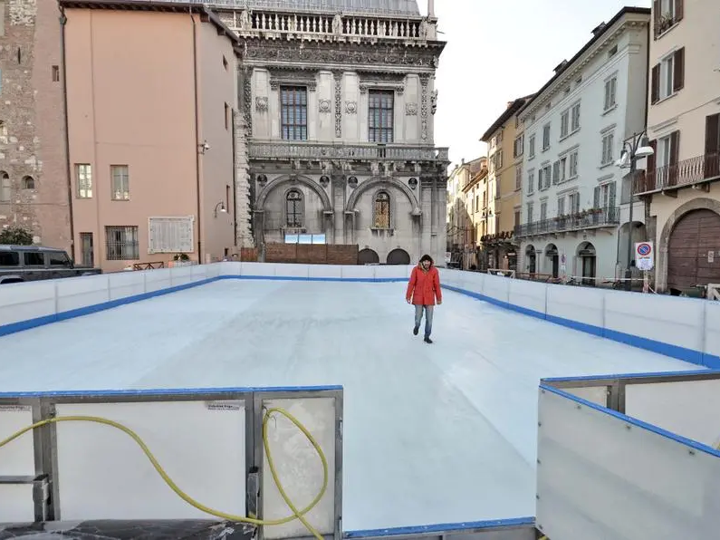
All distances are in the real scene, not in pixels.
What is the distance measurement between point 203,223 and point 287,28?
20769 millimetres

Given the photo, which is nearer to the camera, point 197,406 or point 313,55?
point 197,406

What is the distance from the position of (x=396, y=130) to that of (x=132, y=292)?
2709 cm

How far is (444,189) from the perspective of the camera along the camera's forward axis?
3356cm

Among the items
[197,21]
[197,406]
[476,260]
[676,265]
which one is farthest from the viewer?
[476,260]

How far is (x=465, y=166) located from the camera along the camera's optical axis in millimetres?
64630

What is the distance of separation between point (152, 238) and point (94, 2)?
13.8m

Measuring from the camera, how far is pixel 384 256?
33.6 meters

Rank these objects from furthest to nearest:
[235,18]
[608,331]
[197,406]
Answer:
[235,18] → [608,331] → [197,406]

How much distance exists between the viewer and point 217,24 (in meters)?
24.8

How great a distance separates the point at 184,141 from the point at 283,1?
20452 mm

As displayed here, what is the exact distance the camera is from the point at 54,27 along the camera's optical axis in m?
22.0

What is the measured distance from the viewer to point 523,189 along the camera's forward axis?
36876 mm

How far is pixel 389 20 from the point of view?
33157mm

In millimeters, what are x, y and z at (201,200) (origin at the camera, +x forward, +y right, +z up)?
(23036, -9886, 4328)

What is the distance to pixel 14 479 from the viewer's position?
7.41ft

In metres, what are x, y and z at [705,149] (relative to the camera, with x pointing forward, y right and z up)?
(16.69, 15.52, 5.39)

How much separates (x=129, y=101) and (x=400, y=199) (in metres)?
21.2

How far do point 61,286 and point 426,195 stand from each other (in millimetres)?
28383

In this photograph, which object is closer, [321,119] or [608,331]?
[608,331]

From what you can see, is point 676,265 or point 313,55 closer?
point 676,265

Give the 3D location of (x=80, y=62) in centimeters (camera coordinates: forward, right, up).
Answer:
(2205, -1673, 1237)

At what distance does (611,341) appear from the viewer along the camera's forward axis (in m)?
7.91
